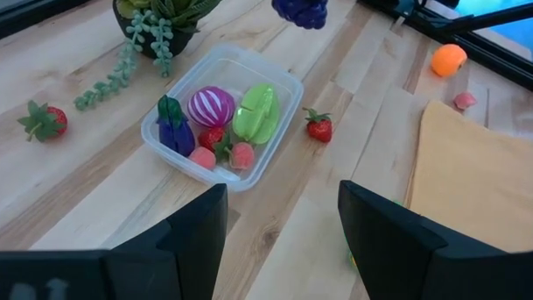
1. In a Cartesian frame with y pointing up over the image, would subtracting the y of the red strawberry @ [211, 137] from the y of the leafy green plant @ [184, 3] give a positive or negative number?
positive
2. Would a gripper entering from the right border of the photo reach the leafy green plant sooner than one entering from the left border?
no
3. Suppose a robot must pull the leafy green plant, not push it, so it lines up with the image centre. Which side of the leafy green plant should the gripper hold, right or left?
right
